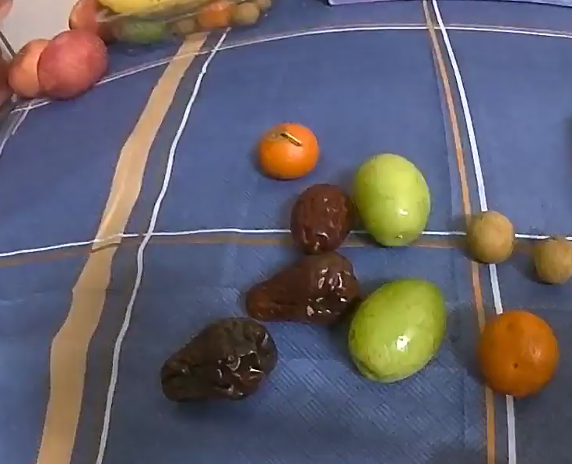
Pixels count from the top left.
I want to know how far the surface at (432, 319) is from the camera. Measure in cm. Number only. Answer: 19.1
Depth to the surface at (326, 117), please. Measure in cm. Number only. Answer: 32.3
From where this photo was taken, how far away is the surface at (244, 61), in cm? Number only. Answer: 39.9
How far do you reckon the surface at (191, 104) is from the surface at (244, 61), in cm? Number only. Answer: 6.7
